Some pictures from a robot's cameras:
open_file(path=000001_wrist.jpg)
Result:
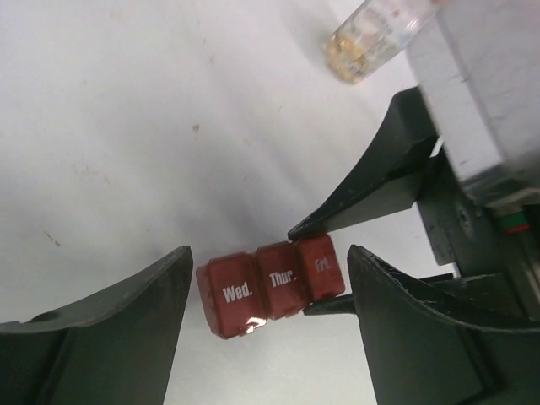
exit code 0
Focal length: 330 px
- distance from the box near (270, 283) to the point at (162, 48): 16.9 cm
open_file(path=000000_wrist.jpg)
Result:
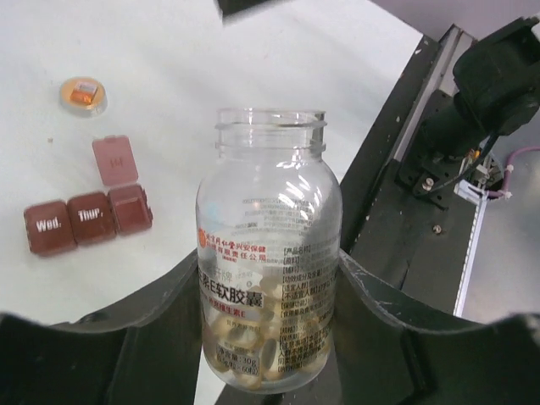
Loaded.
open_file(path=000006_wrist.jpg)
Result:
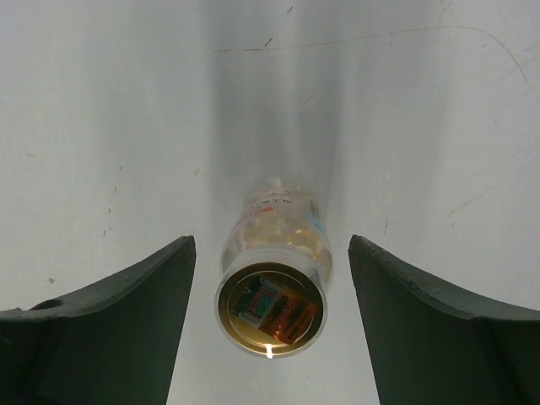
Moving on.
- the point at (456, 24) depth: 17.1 cm
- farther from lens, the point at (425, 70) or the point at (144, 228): the point at (144, 228)
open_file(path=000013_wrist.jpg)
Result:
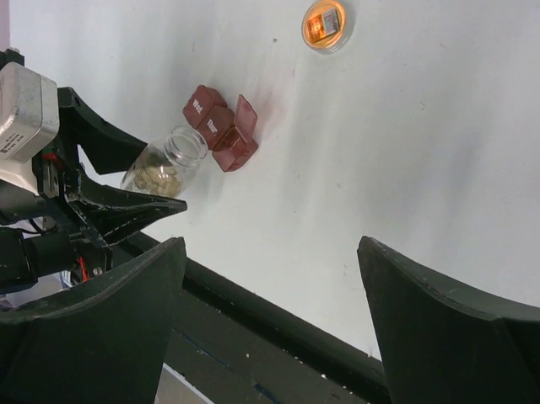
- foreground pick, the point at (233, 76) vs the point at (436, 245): the point at (436, 245)
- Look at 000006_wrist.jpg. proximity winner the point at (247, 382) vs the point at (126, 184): the point at (126, 184)
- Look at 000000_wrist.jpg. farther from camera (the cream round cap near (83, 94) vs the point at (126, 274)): the cream round cap near (83, 94)
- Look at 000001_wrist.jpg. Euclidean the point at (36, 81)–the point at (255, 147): 13.2 cm
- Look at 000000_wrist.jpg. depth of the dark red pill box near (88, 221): 25.4 cm
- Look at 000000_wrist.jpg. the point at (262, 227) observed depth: 9.6 cm
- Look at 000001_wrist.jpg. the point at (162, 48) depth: 21.9 cm
